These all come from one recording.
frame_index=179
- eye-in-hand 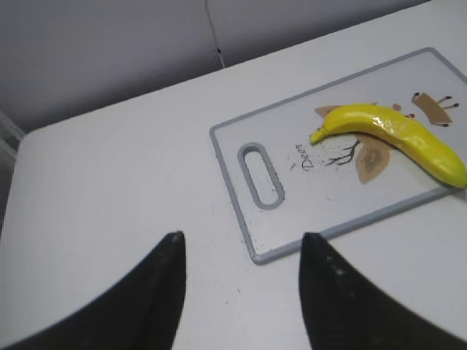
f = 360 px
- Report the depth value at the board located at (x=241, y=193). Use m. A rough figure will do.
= 0.47
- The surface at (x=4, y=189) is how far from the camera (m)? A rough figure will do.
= 0.62
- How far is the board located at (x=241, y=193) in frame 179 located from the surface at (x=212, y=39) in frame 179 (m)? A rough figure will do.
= 0.30
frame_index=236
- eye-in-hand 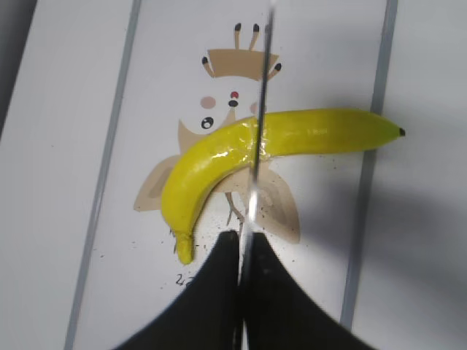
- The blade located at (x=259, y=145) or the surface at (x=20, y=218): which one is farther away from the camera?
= surface at (x=20, y=218)
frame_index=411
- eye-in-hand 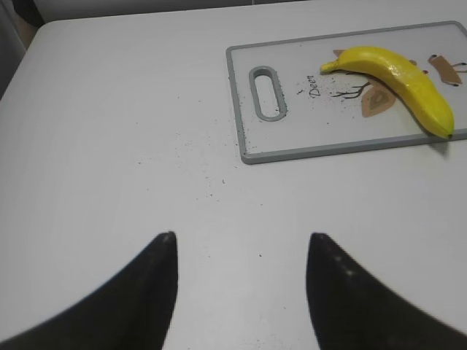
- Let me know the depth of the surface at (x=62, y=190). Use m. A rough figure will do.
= 0.41
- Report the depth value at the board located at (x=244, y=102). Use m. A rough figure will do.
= 0.48
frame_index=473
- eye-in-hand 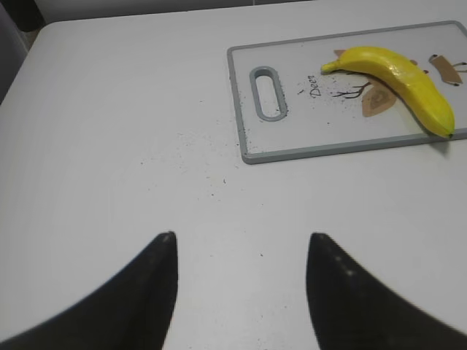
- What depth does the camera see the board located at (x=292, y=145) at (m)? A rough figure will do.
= 0.43
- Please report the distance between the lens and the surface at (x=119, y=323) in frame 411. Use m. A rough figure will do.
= 0.07
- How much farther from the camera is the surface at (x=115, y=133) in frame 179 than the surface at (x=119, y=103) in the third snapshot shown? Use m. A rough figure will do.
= 0.09
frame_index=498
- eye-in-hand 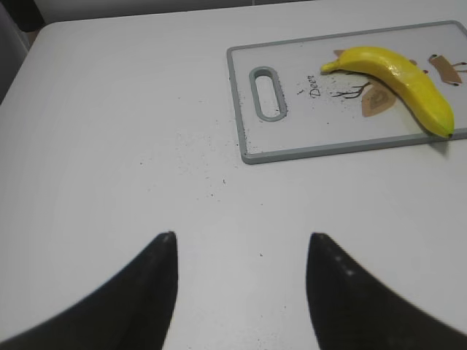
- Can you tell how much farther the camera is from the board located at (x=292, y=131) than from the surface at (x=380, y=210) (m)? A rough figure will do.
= 0.07
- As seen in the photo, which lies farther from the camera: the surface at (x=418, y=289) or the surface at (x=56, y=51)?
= surface at (x=56, y=51)
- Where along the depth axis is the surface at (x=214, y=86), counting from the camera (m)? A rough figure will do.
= 0.51
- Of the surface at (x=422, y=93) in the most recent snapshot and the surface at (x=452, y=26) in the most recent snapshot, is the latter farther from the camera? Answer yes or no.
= Yes
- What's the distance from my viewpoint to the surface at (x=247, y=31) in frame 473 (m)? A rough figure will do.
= 0.59
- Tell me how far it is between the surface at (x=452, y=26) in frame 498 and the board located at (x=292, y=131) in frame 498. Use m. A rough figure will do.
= 0.34
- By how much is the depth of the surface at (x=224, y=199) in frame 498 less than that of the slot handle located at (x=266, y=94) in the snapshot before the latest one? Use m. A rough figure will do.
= 0.09
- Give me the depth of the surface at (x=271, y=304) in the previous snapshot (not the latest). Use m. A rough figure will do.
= 0.32
